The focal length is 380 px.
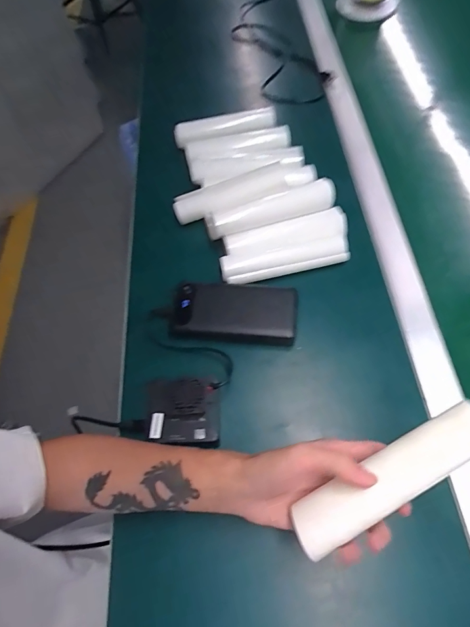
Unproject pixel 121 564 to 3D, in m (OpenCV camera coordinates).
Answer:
(-0.107, 0.236, 0.358)

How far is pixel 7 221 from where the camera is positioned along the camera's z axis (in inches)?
56.87

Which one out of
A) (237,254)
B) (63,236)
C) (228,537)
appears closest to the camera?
(228,537)

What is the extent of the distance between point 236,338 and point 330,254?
6.58 inches

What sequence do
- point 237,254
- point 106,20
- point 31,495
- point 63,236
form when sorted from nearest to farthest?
1. point 31,495
2. point 237,254
3. point 63,236
4. point 106,20

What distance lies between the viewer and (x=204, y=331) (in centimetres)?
46.1

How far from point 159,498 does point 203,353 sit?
6.56 inches

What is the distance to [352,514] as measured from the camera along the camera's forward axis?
286mm

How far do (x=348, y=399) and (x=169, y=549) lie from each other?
0.804 feet

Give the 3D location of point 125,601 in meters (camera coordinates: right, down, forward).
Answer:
(-0.099, 0.260, 0.343)

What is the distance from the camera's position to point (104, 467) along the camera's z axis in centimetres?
35.6

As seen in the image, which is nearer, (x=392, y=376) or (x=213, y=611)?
(x=213, y=611)

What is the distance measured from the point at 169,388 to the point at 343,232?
300mm

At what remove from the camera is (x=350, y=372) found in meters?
0.45

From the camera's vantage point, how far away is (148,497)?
13.72 inches

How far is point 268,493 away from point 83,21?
1940 millimetres

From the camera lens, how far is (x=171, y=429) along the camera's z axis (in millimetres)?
395

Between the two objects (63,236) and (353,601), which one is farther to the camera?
(63,236)

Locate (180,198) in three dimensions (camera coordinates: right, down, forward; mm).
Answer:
(-78, -164, 543)

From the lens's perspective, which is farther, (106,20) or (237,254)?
(106,20)

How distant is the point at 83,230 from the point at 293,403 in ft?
3.12

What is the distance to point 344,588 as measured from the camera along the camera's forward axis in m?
0.34

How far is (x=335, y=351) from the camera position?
0.46m
